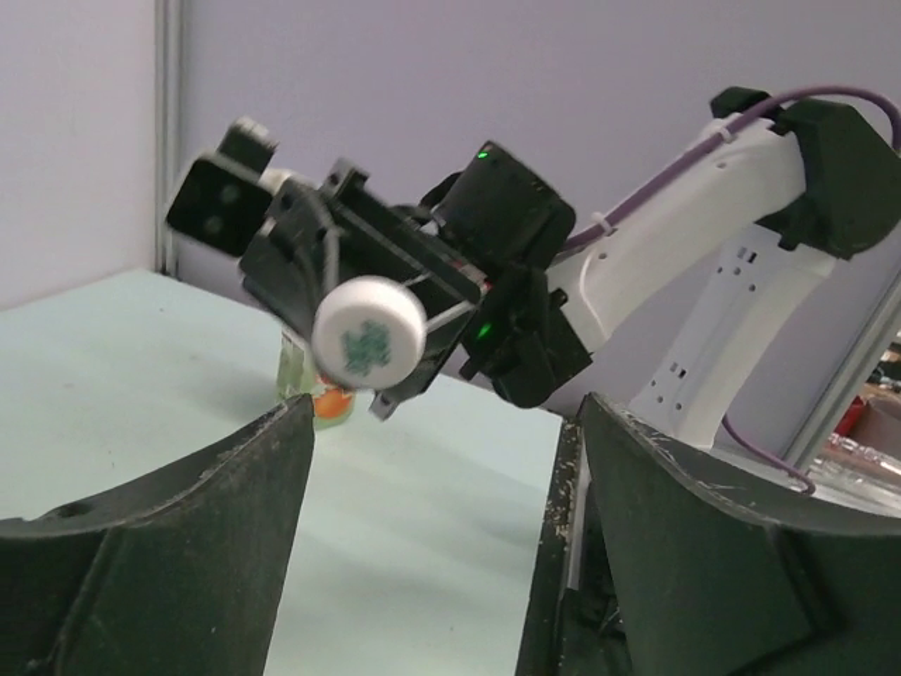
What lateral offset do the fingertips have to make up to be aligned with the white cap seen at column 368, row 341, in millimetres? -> Maybe 22 millimetres to the left.
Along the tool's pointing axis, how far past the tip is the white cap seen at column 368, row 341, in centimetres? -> Roughly 1.6 centimetres.
